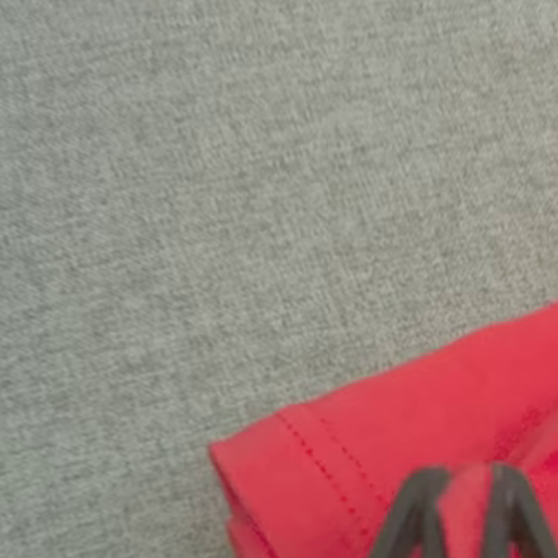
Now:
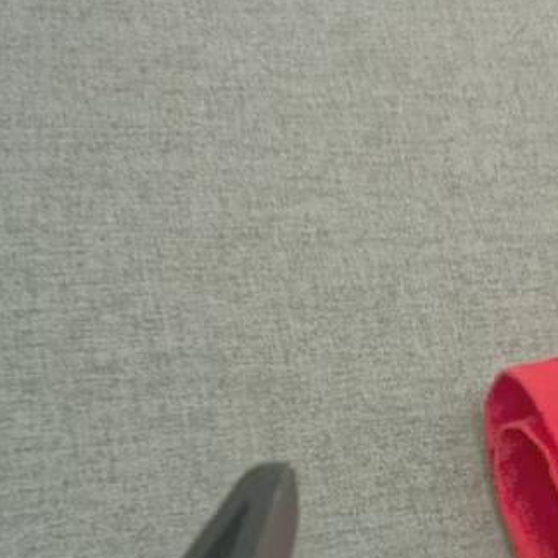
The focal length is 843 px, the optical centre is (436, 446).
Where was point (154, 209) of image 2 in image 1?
[157, 153]
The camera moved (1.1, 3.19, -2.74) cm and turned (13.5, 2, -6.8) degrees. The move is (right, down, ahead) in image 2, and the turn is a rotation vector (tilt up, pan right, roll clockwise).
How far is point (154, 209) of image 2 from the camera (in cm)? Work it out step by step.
Same point in image 1: (157, 153)
Lens distortion: small
With the camera's turn undone = (157, 153) rotated by (-13.5, -2, 6.8) degrees = (164, 329)
Parallax in y = 329 − 209 = 120 px
Pixels from centre = 329 − 446 = -117 px
Depth = (focal length × move down − pixels from centre × move ahead) / parallax = (843 × 3.19 − (-117) × (-2.74)) / 120 = (2689.17 − 320.58) / 120 = 2368.59 / 120 = 19.7 cm
